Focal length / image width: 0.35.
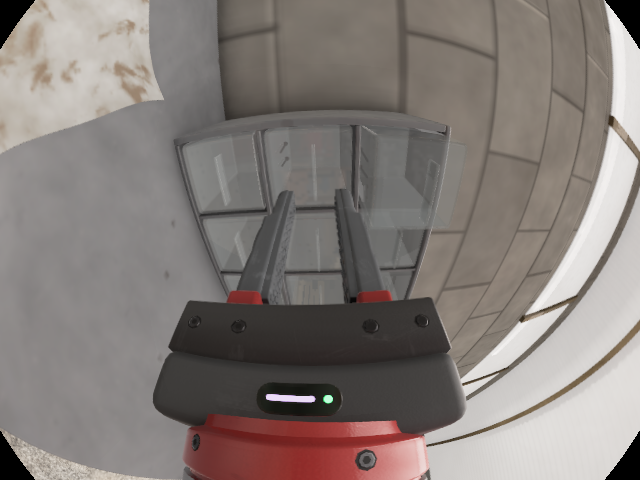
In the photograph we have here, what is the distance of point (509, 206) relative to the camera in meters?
0.414

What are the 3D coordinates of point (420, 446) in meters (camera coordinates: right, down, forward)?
(0.021, 0.043, 0.029)

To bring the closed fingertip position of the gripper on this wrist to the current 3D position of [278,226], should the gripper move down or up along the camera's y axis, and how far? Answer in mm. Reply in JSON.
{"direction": "down", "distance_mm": 23}

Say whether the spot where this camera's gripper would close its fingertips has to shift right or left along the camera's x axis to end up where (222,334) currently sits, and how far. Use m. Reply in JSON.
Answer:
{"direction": "left", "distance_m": 0.024}

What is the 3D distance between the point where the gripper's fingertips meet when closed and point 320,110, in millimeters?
226

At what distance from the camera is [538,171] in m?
0.351

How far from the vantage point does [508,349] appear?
3.229 feet

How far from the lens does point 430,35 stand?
0.230 meters

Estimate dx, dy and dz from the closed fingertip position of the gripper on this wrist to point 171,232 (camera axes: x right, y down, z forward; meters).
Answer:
(-0.154, 0.022, 0.037)

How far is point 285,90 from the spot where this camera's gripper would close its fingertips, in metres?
0.255

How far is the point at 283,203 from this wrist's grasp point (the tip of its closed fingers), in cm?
3.1

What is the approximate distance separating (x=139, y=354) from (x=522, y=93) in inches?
28.17

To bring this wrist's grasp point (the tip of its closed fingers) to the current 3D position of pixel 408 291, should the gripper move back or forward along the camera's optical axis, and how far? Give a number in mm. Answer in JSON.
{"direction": "forward", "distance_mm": 165}

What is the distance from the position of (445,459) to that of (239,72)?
4825 mm

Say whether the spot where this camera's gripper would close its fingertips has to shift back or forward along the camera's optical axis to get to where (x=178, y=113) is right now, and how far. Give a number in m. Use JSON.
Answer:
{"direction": "forward", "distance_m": 0.027}

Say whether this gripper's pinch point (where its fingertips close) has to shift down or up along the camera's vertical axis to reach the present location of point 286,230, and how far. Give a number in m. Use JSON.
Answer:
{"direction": "down", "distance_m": 0.025}

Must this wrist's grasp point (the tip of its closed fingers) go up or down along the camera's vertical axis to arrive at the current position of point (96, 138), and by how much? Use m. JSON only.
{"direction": "up", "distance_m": 0.043}

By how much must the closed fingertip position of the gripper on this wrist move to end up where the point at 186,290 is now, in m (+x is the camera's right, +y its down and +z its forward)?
(-0.152, 0.089, 0.060)

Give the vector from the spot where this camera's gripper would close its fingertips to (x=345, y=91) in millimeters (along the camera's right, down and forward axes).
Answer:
(45, -207, 138)

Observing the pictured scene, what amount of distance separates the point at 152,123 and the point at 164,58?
8.1cm
